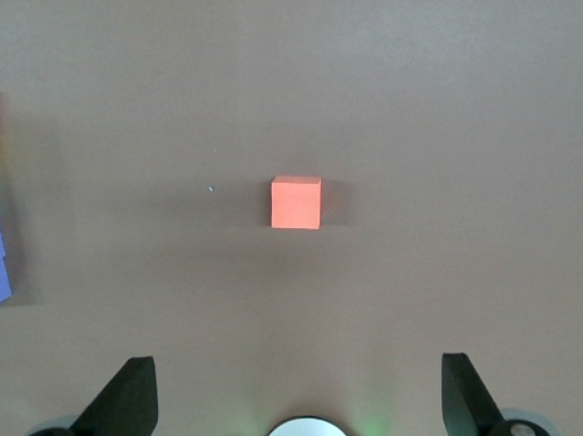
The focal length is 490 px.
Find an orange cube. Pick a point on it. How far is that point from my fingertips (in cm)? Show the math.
Where the fingertips would meet: at (299, 363), depth ≈ 16.4 cm
Orange cube: at (296, 194), depth ≈ 62.5 cm
Forward = object depth - fingertip depth = 62.5 - 16.4 = 46.1 cm
Right of the fingertips ≈ -3.4 cm
Down from the fingertips ≈ -5.0 cm
Total distance = √(forward² + right² + down²) = √(46.1² + (-3.4)² + (-5.0)²) = 46.5 cm
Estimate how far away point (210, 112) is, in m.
0.66
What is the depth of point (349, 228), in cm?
69.3
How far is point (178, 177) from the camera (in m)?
0.68
